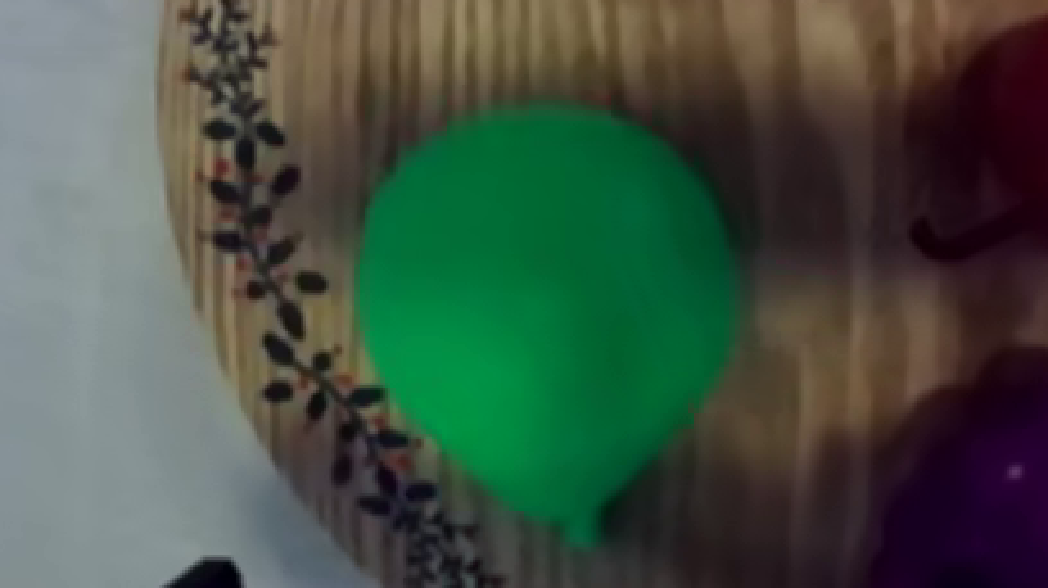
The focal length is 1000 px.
### the pear at x=543, y=306 how wide
Answer in m. Answer in a sentence.
The real width of the pear at x=543, y=306 is roughly 0.070 metres.

### What depth would a depth sensor at the camera report for the pear at x=543, y=306, in m? Answer in a sentence.
The picture puts the pear at x=543, y=306 at a depth of 0.163 metres.

